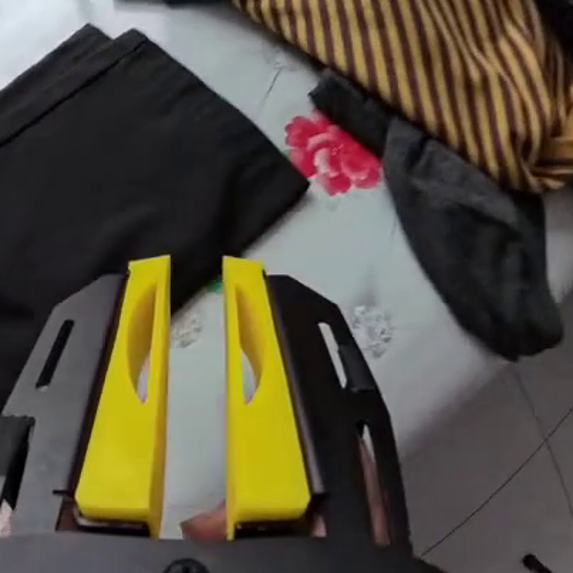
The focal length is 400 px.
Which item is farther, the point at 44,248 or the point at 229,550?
the point at 44,248

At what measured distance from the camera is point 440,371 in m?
0.287

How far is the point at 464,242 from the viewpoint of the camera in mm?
289

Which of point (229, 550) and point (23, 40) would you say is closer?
point (229, 550)

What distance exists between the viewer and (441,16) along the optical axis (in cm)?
28.9

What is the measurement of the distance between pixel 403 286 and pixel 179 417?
0.607 ft

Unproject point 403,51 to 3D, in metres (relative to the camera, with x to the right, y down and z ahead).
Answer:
(0.105, -0.186, 0.296)

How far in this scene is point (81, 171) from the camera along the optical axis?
28.5 centimetres

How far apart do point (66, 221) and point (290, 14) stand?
26.9 centimetres

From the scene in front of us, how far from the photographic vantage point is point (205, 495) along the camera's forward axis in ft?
0.806

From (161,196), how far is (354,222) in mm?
150

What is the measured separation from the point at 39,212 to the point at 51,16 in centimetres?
26.1

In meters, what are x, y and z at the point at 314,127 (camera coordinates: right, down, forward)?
(0.028, -0.133, 0.329)

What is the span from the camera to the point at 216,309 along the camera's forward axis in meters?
0.278

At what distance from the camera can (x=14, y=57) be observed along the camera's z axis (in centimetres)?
31.1

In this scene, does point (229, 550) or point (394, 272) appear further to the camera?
point (394, 272)

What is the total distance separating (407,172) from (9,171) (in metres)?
0.328

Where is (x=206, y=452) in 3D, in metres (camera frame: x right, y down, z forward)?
(-0.049, 0.112, 0.254)

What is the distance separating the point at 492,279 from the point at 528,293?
0.031 m

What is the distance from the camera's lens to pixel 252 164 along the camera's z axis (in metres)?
0.308

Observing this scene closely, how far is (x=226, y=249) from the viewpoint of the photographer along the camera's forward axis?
28.8 cm
